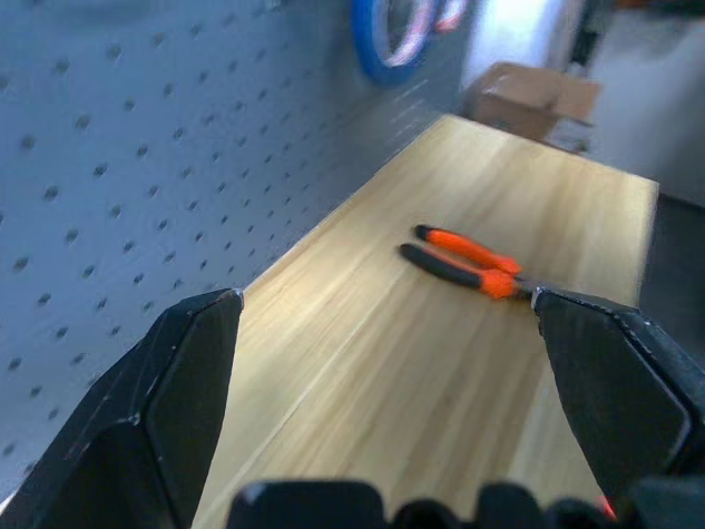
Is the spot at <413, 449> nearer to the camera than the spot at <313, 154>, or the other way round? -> spot at <413, 449>
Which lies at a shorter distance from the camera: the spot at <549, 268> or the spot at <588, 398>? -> spot at <588, 398>
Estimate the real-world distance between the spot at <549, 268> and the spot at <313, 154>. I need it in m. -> 0.244
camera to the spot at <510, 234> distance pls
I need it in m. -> 0.449
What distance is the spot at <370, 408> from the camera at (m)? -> 0.294
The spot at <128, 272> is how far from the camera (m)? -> 0.246
